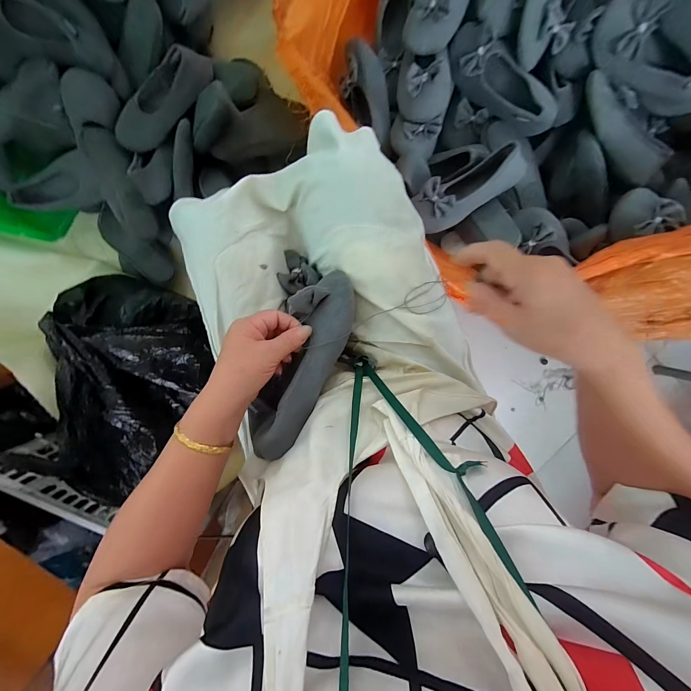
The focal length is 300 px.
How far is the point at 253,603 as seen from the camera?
17.7cm

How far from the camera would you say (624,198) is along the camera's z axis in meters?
0.546

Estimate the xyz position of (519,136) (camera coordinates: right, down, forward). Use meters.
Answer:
(0.361, -0.435, 0.625)

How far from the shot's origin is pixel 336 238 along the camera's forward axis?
0.373 metres

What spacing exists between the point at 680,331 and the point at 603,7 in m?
0.608

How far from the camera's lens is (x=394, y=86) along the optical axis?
2.136 feet

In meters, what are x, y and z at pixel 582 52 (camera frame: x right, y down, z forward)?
(0.433, -0.537, 0.549)

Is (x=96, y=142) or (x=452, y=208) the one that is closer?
(x=452, y=208)

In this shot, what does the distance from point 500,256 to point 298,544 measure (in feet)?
0.857

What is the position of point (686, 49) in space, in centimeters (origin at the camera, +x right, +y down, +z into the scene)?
(61.8, -53.6, 54.5)

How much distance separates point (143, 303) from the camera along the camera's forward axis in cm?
69.4

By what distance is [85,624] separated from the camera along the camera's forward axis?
232 mm

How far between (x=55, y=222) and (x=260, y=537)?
3.198 ft

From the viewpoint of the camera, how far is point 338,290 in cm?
36.0

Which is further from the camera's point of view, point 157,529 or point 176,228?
point 176,228

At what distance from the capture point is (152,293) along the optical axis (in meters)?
0.706

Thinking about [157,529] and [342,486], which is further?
[157,529]

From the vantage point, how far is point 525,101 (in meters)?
0.569

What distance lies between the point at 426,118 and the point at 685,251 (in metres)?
0.510

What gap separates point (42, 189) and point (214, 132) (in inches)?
18.17

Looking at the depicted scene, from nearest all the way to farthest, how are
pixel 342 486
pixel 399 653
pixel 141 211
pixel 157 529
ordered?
pixel 399 653, pixel 342 486, pixel 157 529, pixel 141 211

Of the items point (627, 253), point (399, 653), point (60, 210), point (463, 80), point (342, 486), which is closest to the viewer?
point (399, 653)

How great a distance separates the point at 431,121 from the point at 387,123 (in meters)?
0.094
